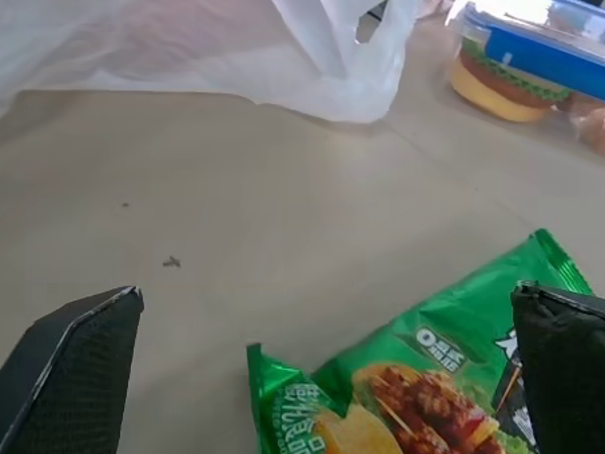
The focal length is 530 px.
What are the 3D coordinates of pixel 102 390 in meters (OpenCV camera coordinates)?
(-0.031, 0.025, 0.078)

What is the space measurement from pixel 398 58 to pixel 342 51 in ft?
0.131

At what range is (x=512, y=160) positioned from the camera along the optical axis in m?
0.396

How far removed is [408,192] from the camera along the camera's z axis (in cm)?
32.6

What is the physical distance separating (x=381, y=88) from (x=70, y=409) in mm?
339

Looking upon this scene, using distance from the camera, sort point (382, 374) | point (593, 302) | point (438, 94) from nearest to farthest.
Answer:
point (593, 302)
point (382, 374)
point (438, 94)

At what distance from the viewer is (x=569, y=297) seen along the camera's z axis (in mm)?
88

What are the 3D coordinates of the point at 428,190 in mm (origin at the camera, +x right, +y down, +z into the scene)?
(77, -22, 334)

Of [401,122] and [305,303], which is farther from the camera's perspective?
[401,122]

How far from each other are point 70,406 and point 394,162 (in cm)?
30.3

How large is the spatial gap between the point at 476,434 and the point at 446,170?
0.214 metres

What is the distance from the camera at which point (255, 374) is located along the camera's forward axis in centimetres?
16.9

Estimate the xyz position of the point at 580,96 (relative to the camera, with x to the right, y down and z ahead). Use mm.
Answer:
(222, -104, 441)

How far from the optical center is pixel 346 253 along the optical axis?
0.268 metres

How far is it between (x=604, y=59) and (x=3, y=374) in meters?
0.451

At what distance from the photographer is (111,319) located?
8.4cm

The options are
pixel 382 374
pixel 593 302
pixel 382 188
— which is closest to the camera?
pixel 593 302

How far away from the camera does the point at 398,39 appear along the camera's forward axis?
1.187 feet

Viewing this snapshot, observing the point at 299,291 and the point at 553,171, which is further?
the point at 553,171

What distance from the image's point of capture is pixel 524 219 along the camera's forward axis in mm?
343

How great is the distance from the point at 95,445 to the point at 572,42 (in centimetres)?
44.2

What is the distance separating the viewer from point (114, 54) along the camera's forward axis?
12.70 inches

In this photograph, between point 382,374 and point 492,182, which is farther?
point 492,182
